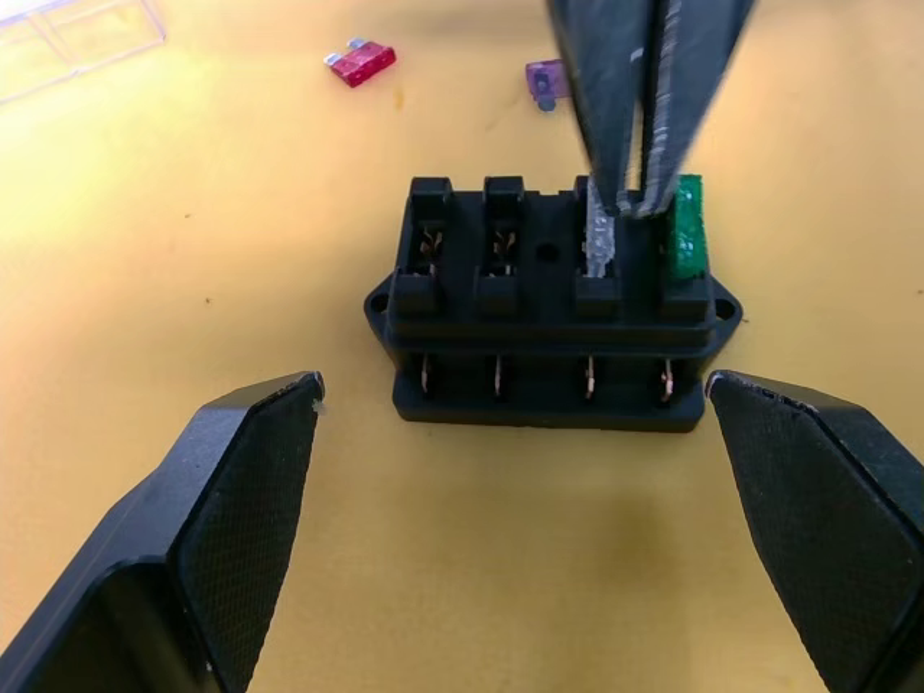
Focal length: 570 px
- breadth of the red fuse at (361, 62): 18 mm
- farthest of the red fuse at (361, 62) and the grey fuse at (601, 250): the red fuse
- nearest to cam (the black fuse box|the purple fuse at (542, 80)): the black fuse box
